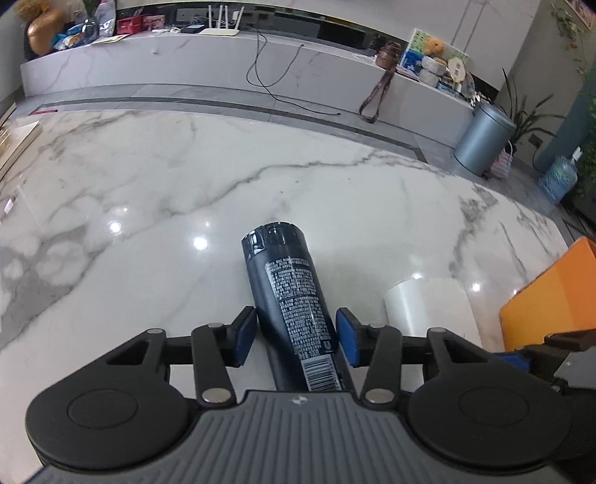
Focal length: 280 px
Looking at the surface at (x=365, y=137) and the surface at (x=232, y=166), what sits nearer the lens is the surface at (x=232, y=166).
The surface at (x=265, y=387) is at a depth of 141mm.
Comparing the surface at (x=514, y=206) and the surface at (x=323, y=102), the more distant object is the surface at (x=323, y=102).
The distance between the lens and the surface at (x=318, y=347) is 122mm.
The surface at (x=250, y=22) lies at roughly 1128mm from the camera.
